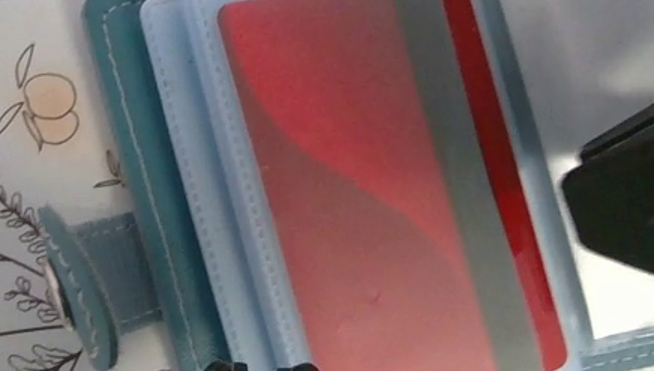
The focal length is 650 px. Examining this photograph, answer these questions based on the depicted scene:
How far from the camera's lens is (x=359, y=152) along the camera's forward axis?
12.1cm

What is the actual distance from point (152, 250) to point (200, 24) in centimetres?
4.2

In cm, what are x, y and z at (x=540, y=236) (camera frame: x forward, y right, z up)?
(14.0, 4.4, -1.0)

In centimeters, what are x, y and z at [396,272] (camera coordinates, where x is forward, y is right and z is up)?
(12.3, 1.2, -1.6)

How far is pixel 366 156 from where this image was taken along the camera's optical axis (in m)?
0.122

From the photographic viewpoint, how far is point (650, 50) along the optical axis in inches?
5.19

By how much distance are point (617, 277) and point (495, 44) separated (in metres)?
0.058

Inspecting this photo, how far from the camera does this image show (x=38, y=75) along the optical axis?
4.55 inches

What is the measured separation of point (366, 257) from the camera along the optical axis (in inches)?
4.75

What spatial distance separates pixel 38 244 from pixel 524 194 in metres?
0.097

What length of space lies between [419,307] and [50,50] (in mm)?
84

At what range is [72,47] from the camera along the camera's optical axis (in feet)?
0.387

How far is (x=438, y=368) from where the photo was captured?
4.96 inches

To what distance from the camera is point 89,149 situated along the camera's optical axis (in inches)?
4.66

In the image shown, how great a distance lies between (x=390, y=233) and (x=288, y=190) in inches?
0.85

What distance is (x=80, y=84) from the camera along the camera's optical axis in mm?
118

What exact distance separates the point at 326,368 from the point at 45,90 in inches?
2.85

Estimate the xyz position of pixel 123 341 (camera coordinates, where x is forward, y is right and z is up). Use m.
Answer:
(0.120, -0.038, -0.029)
